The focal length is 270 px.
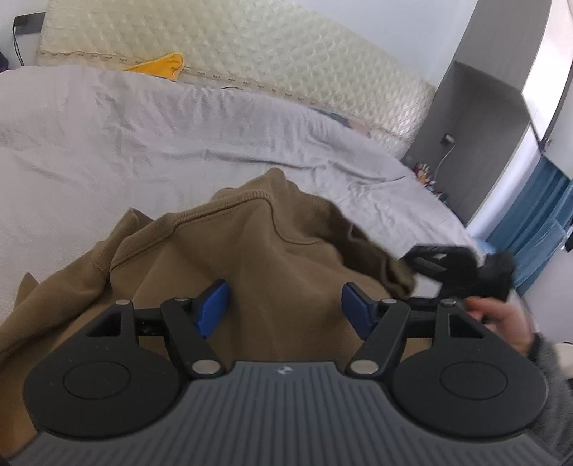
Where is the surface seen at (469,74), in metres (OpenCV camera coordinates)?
(1.058, -0.909, 1.112)

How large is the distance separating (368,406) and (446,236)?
91.2cm

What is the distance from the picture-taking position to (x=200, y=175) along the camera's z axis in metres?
0.528

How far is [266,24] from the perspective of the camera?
29.86 inches

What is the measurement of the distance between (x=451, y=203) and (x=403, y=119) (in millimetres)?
653

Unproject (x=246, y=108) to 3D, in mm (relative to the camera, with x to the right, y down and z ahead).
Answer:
(-107, -310, 634)

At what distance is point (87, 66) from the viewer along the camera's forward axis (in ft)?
1.598

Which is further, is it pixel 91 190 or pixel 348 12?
pixel 348 12

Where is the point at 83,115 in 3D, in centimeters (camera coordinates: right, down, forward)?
(-46.3, -25.8, 43.5)

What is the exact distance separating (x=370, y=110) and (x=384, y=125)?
13.2cm

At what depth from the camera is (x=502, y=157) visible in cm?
117.2

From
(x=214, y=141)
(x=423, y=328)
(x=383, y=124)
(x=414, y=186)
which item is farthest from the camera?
(x=383, y=124)

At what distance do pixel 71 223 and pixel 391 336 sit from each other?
1.402 ft

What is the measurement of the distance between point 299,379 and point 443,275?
0.915 feet

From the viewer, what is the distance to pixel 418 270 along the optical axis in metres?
0.290

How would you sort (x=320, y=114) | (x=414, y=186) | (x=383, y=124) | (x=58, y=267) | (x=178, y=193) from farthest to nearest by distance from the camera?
(x=383, y=124), (x=414, y=186), (x=320, y=114), (x=178, y=193), (x=58, y=267)

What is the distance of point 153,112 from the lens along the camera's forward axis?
0.526 meters

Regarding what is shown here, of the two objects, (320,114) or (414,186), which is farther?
(414,186)

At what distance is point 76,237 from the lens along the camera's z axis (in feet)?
0.969

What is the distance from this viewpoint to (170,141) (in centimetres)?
53.9

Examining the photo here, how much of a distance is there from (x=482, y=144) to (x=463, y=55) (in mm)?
562

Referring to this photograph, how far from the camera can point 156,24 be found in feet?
2.011

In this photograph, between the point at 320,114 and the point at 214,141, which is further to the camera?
the point at 320,114
